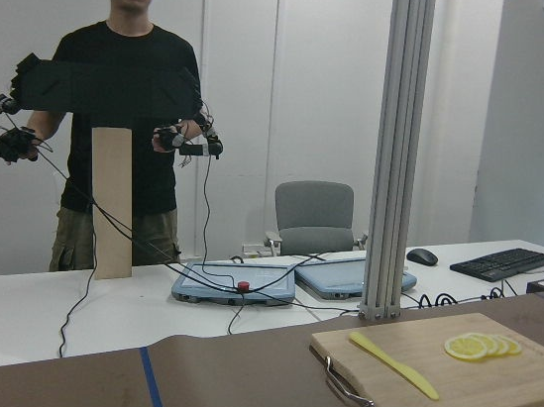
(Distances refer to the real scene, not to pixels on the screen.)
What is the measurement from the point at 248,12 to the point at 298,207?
43.62 inches

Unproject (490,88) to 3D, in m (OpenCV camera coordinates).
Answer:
(1.163, -0.611, 2.434)

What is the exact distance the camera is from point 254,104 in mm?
2658

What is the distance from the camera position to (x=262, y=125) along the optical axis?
2701mm

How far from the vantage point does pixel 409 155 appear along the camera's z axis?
0.75 metres

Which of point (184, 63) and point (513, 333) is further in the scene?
point (184, 63)

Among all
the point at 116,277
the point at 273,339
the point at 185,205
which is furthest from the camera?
the point at 185,205

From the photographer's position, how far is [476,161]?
2.53 m

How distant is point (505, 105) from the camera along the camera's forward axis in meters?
2.49

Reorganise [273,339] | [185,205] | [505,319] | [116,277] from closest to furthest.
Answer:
[273,339]
[505,319]
[116,277]
[185,205]

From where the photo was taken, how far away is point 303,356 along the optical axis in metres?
0.66

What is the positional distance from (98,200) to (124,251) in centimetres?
14.9

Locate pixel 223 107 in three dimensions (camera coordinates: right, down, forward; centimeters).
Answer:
(-27.1, -53.8, 259.4)

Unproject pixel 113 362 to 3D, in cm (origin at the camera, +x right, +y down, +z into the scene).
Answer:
(-21.2, 21.4, 61.8)

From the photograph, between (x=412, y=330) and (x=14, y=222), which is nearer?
(x=412, y=330)

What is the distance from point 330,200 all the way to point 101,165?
149.6cm

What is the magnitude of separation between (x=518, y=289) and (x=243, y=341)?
36.75 inches

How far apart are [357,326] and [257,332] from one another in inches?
6.50

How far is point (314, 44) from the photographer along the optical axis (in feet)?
8.96

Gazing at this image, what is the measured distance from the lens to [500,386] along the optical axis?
56.7 centimetres

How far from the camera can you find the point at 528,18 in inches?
96.04

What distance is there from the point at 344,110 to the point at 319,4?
63.3 cm

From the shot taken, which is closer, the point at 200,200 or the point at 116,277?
the point at 116,277
